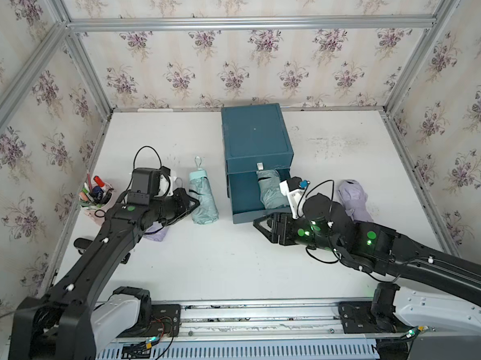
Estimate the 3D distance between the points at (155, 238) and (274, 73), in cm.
72.2
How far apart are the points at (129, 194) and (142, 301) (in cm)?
23.6
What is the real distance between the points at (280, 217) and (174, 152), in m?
0.575
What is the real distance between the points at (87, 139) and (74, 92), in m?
0.184
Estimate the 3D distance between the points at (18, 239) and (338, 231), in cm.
79.7
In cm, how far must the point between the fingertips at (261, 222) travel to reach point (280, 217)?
9.1
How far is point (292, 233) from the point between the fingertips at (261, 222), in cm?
10.8
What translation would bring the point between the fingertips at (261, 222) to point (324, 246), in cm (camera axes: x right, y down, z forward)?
11.4, 1.1, -13.3
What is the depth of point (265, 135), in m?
0.855
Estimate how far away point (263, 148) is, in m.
0.826
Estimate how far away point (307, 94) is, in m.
1.241
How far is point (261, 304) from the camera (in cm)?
78.0
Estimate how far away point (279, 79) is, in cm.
117.9
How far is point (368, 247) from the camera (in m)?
0.523
